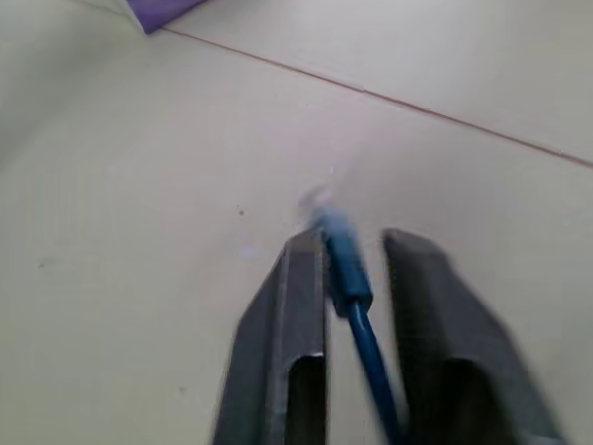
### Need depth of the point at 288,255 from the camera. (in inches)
3.3 in.

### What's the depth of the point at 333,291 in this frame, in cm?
9.2 cm.

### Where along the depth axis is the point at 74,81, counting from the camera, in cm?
26.9 cm.

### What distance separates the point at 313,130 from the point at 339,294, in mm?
133 mm.

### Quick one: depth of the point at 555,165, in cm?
17.5 cm.

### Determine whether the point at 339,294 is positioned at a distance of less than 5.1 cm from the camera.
No.

